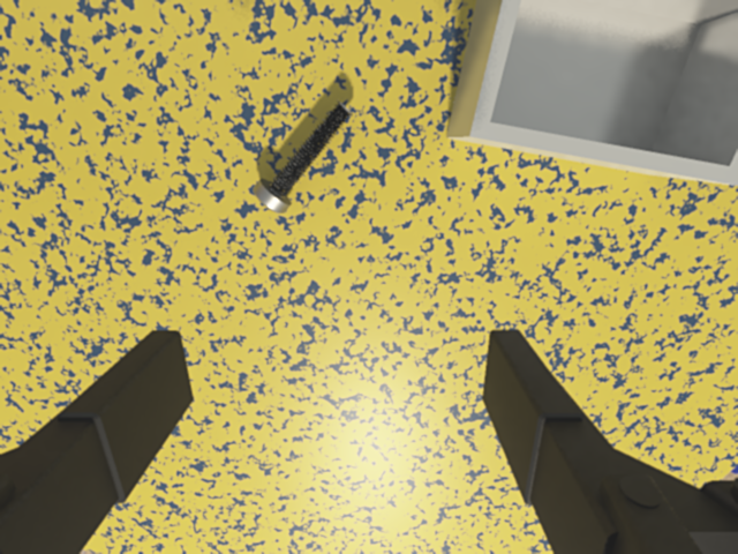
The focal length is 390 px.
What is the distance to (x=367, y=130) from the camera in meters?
0.19

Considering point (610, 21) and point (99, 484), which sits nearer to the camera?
point (99, 484)

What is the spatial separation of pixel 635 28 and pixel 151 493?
0.39 meters

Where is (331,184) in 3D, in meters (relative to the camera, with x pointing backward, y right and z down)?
(-0.199, -0.019, -0.048)

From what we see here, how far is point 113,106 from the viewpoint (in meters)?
0.19

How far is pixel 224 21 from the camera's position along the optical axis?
175mm

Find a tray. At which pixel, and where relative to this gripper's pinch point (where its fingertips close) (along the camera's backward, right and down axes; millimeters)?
(605, 83), offset (-79, 118, -113)

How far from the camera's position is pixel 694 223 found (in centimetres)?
20.3

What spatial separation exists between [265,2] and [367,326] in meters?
0.17

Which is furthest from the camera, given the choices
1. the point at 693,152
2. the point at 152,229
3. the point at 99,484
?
the point at 152,229

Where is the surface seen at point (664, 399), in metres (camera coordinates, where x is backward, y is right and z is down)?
(-0.240, 0.184, 0.076)

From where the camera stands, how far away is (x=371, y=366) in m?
0.23

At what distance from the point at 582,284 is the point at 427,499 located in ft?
0.58

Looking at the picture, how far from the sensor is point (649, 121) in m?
0.18

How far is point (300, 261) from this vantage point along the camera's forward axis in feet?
0.70

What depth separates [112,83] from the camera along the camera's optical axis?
0.18 metres

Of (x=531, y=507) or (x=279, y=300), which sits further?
(x=531, y=507)

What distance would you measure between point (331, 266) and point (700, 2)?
0.19 meters

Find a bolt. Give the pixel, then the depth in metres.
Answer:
[300, 162], 0.182 metres
